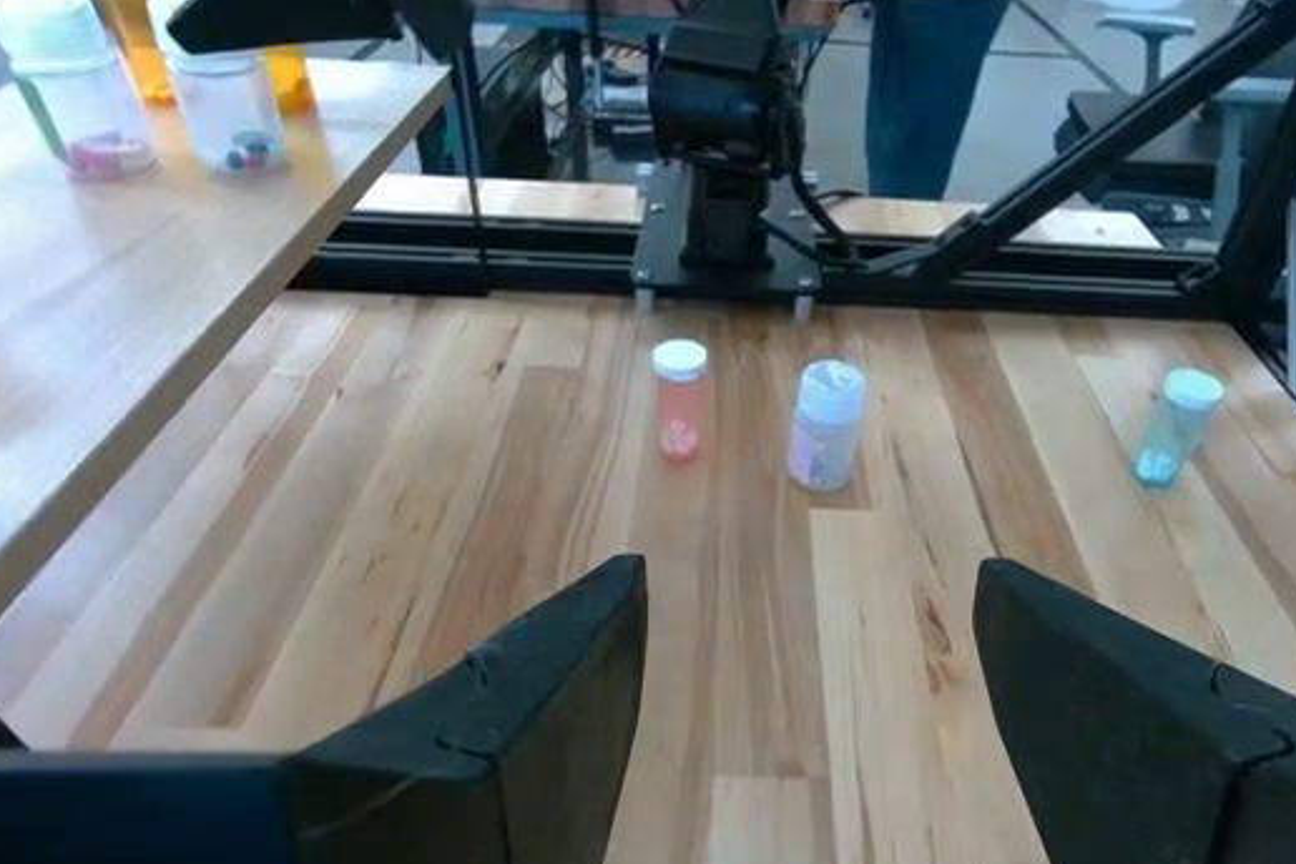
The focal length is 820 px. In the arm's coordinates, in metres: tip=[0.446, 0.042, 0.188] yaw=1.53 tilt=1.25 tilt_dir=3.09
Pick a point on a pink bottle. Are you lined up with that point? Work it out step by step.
Pink bottle: pixel (676, 398)
Spot straight below the gripper: below the image
Gap right in the image ≈ -0.044 m
Gap up in the image ≈ 0.260 m
Image right, in the arm's axes = (cos(yaw), sin(yaw)) = (cos(1.53), sin(1.53)) = (0.041, 0.999)
Image up, in the arm's axes = (-sin(yaw), cos(yaw)) = (-0.999, 0.041)
Move = gap right * image right + gap up * image up = -0.044 * (0.041, 0.999) + 0.260 * (-0.999, 0.041) = (-0.262, -0.033) m
Goal = tip + move = (0.446, 0.042) + (-0.262, -0.033) = (0.184, 0.009) m
Length of the move = sqrt((-0.262)^2 + (-0.033)^2) = 0.264 m
Lined up (within 0.02 m)? 0.264 >= 0.02, so no
